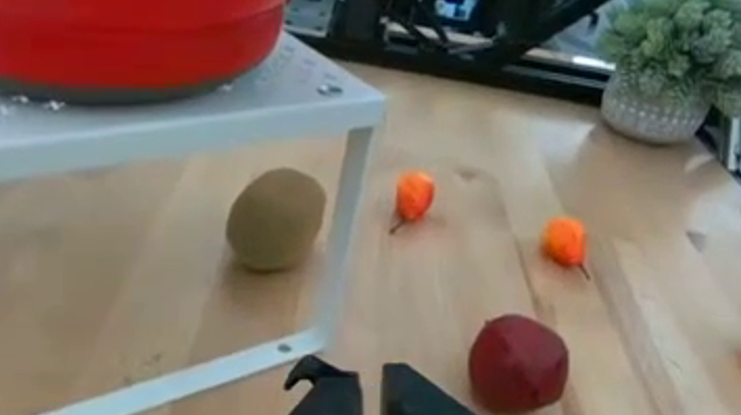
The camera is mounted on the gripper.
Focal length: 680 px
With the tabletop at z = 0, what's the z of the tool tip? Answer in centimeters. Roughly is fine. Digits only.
15
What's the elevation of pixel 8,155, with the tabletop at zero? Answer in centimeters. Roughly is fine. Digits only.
13
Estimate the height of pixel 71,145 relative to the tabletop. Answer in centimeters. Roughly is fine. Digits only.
13
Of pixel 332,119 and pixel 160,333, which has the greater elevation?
pixel 332,119
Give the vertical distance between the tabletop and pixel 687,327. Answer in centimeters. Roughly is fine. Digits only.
0
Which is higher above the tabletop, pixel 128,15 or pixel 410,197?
pixel 128,15
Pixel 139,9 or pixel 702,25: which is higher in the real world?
pixel 139,9
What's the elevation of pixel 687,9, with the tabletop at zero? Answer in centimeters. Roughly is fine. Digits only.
13
